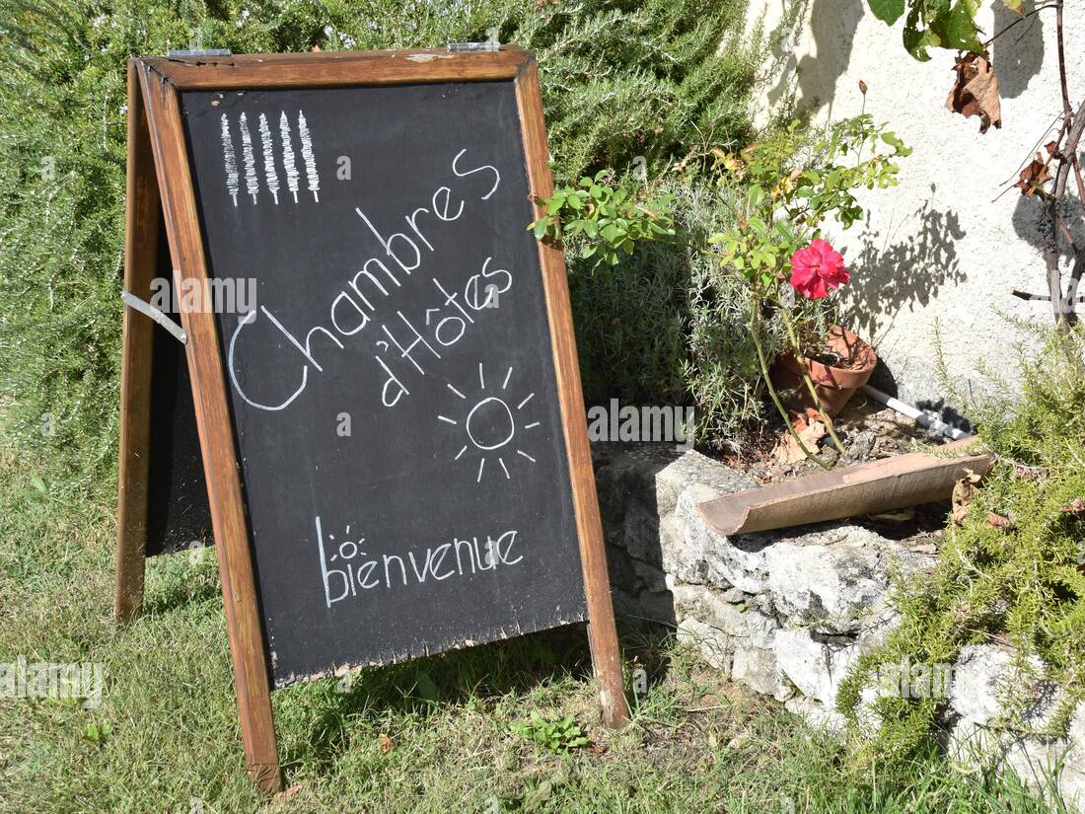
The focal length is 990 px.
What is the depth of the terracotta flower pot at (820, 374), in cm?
330.3
